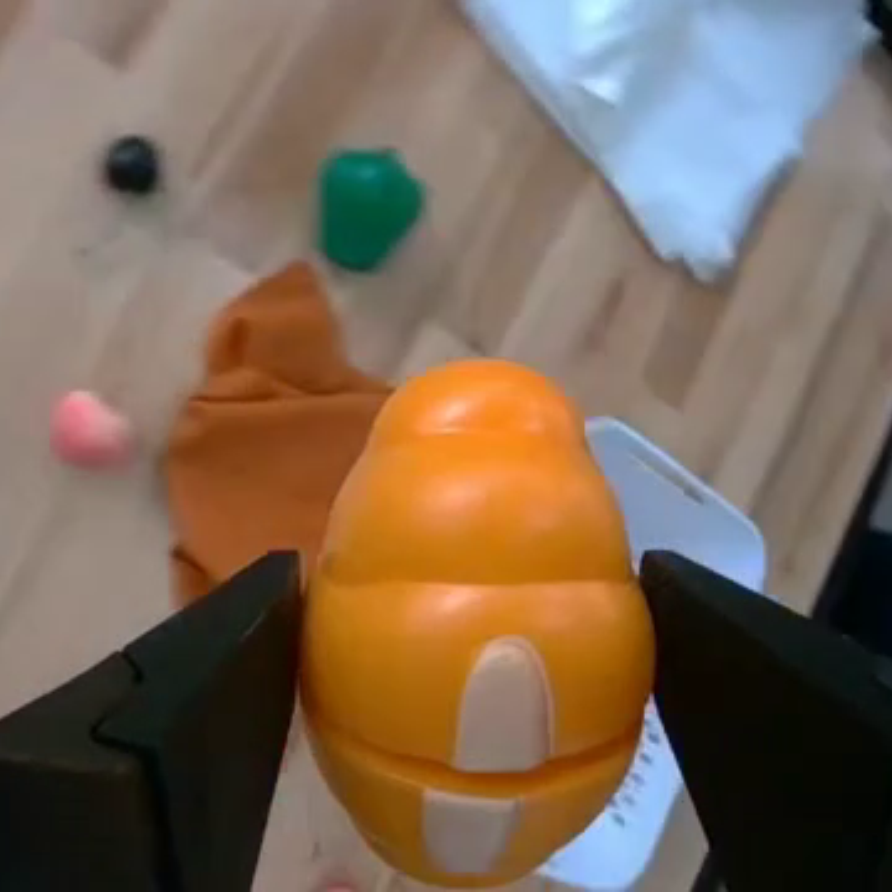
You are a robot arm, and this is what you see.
What's the straight-line gap from fingertip to the orange toy fruit seen at x=474, y=633?
a. 54 mm
b. 25 mm
-> b
